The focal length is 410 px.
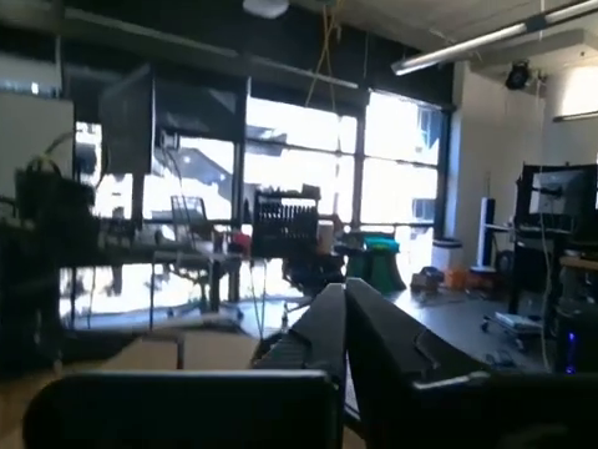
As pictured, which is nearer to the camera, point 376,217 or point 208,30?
point 208,30

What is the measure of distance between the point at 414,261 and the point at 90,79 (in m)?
3.989

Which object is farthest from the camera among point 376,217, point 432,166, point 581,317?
point 432,166

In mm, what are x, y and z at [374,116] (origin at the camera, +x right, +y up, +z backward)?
(898, 1280, -4788)

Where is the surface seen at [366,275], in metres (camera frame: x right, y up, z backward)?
(0.586, -0.434, -3.473)

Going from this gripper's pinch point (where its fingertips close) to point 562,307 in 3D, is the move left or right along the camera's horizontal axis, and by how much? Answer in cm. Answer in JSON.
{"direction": "right", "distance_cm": 171.5}

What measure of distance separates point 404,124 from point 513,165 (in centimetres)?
156.8

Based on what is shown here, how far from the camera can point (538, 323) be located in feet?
10.751

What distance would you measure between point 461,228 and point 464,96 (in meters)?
1.687

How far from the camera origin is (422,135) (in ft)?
16.991

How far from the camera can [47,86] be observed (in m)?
3.235

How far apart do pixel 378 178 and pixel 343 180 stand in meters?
0.516

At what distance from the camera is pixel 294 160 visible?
4303mm

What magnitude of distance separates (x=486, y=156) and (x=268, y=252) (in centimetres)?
378.6

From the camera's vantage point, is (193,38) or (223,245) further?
(193,38)

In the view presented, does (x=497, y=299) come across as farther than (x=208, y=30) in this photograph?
Yes

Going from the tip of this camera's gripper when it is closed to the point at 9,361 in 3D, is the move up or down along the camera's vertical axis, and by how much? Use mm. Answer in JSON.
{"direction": "down", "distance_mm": 192}

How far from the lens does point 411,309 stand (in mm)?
4160

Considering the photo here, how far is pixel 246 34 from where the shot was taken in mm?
3942

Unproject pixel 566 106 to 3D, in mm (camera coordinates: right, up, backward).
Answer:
(3332, 1468, -4921)

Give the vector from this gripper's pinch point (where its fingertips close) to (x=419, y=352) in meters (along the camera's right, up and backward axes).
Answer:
(0.006, -0.002, 0.044)

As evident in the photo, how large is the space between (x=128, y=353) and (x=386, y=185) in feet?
14.999

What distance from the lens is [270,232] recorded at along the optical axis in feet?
8.540

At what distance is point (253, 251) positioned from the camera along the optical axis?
100.79 inches

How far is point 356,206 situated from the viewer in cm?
473.8

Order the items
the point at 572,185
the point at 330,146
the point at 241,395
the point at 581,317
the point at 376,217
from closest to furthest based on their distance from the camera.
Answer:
the point at 241,395
the point at 581,317
the point at 572,185
the point at 330,146
the point at 376,217

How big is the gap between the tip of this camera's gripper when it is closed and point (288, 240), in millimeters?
2566
